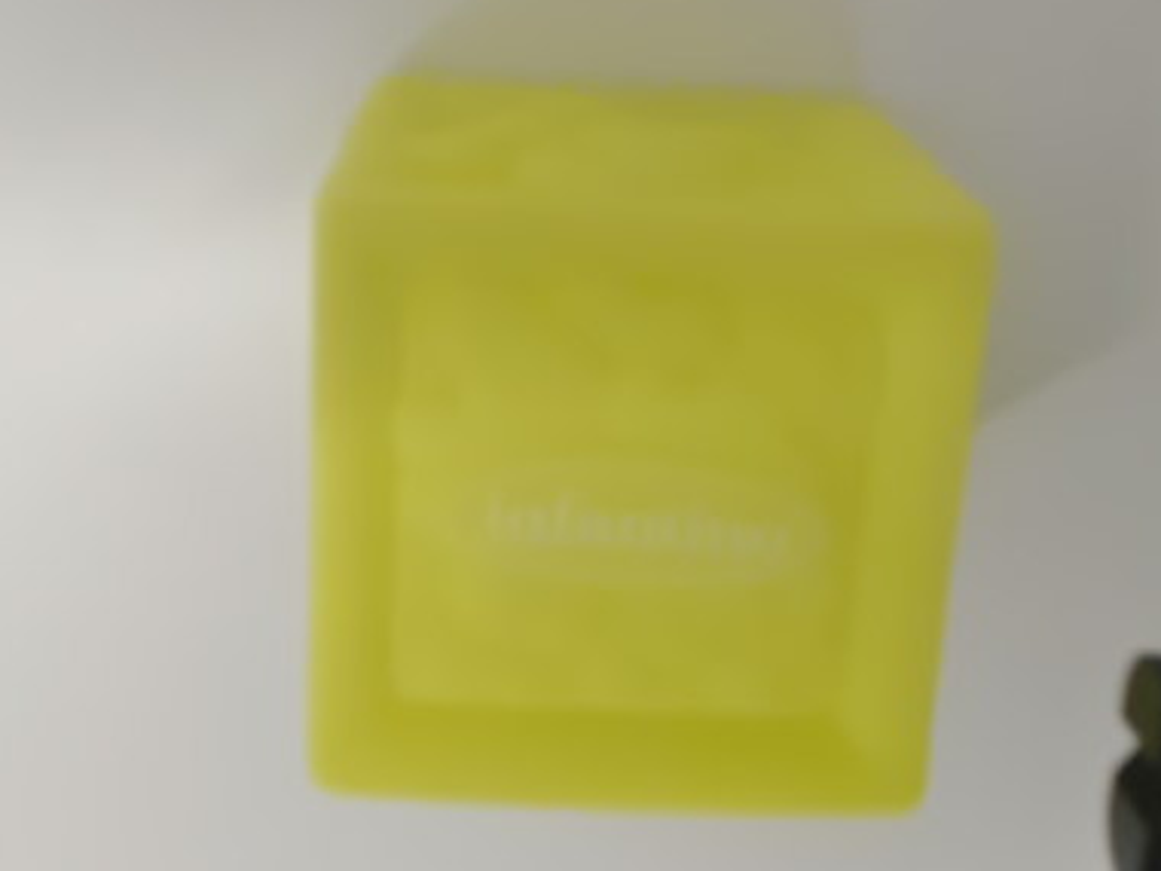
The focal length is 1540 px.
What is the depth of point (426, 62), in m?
0.165
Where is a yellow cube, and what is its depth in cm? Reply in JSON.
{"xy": [655, 334], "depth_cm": 11.9}
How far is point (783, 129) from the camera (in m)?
0.151
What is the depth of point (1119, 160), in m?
0.168
